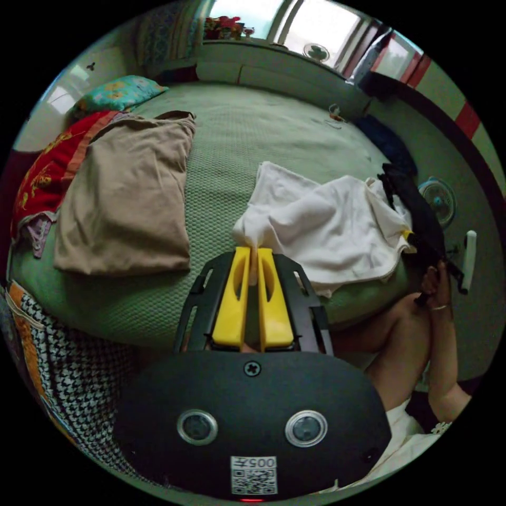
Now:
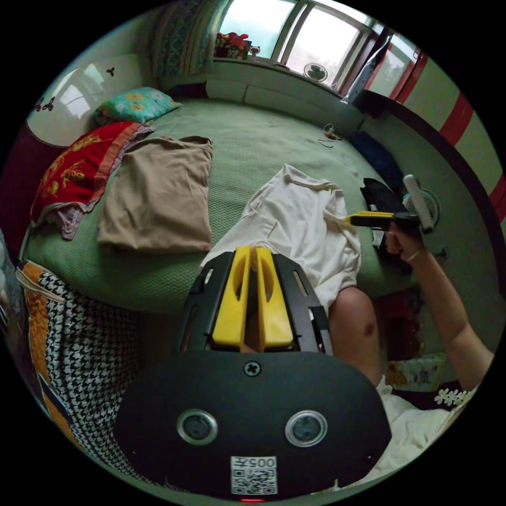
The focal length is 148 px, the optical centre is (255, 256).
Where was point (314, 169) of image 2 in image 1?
[327, 150]
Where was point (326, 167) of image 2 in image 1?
[338, 149]
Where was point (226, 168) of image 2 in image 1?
[214, 148]
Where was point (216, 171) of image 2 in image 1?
[200, 151]
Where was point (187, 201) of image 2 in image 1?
[153, 196]
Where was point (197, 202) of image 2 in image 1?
[167, 196]
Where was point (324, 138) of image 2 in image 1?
[330, 119]
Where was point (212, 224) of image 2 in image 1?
[192, 227]
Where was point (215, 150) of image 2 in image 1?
[200, 127]
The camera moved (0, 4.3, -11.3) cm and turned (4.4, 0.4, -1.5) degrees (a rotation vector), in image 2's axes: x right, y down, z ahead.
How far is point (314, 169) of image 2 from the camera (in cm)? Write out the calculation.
Match in image 1: (327, 150)
Lens distortion: too large to triangulate
Depth by eye ≈ 55.4 cm
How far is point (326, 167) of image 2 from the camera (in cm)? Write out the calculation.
Match in image 1: (338, 149)
Lens distortion: too large to triangulate
Depth by eye ≈ 59.5 cm
